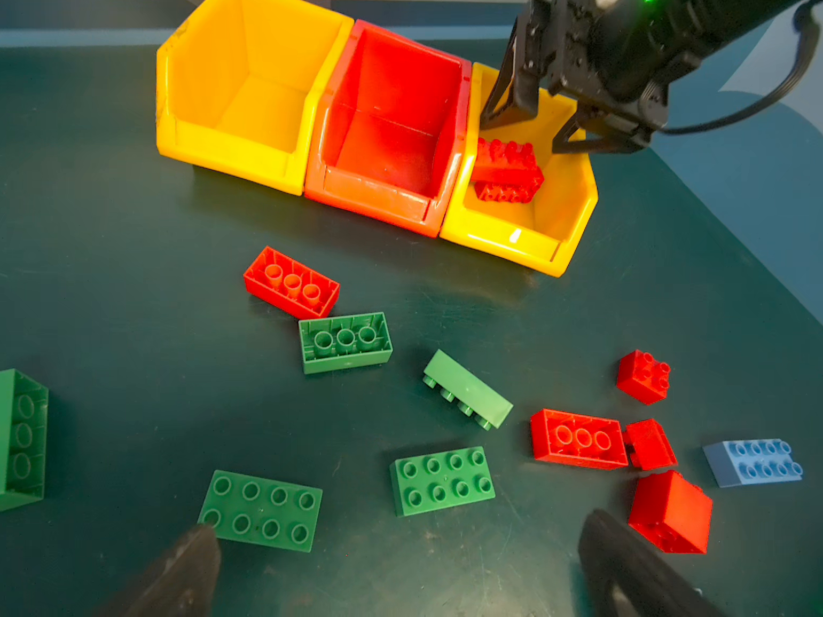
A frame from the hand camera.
the blue brick at pixel <746, 462> left/right of gripper:
right
the end yellow bin at pixel <248, 60> left-right relation to gripper:
left
L/R of the green brick at pixel <258, 511> w.r.t. gripper:
left
vertical error from the gripper axis to the end yellow bin at pixel <248, 60>, wrist view:
up by 15.3 cm
